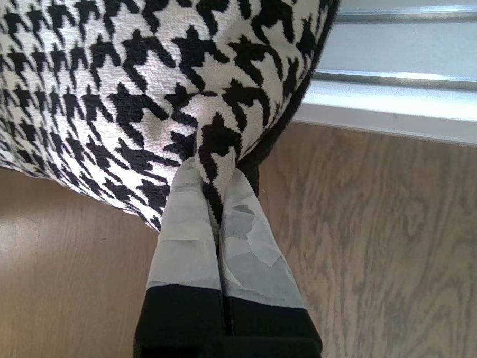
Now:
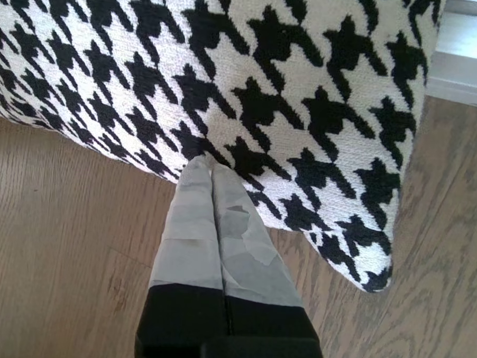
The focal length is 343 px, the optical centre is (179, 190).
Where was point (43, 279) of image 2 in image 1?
[114, 313]
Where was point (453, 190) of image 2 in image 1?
[450, 216]
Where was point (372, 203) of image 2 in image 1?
moved
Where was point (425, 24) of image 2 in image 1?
moved
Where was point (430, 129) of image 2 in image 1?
[420, 167]
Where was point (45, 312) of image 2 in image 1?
[117, 342]
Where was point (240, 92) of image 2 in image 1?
moved
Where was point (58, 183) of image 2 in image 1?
[122, 232]
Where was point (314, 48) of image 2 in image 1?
moved
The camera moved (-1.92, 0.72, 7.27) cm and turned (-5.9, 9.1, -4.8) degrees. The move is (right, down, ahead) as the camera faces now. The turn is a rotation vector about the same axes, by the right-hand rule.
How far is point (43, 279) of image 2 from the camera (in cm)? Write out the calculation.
In image 1: (114, 313)
Lens distortion: small
Corrected for the turn = (114, 313) rotated by (5.9, -9.1, 4.8) degrees = (49, 271)
Parallax in y = 271 - 279 = -8 px, too small to triangulate
Depth: about 41.1 cm
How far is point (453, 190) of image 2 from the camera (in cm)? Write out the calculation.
In image 1: (450, 216)
Lens distortion: small
Corrected for the turn = (450, 216) rotated by (5.9, -9.1, 4.8) degrees = (368, 198)
Parallax in x = 368 - 453 = -85 px
Pixels from centre = 368 - 179 = 189 px
Depth = (focal length * move right - pixels from centre * move ahead) / parallax = (343 * (-1.92) - 189 * 7.27) / (-85) = (-658.56 - 1374.03) / (-85) = -2032.59 / (-85) = 23.9 cm
